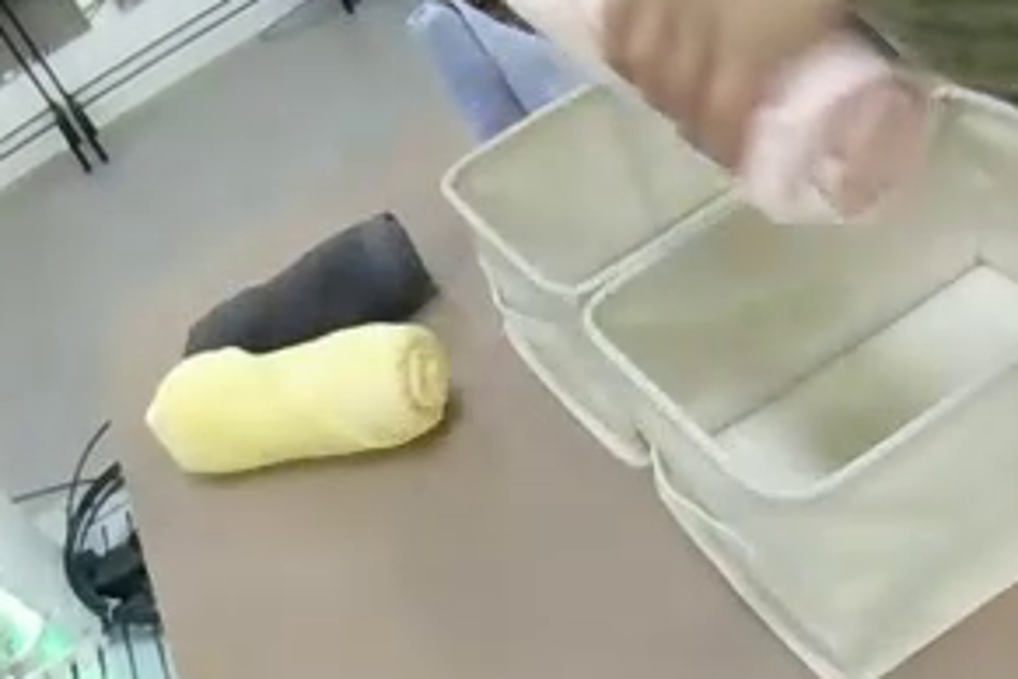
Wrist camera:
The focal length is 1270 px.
1. How broad is the yellow roll at x=351, y=393?
A) 34 cm
B) 16 cm
C) 8 cm
C
2. How much distance separates the camera from the yellow roll at x=351, y=393?
A) 131 cm
B) 293 cm
C) 88 cm
D) 196 cm
C
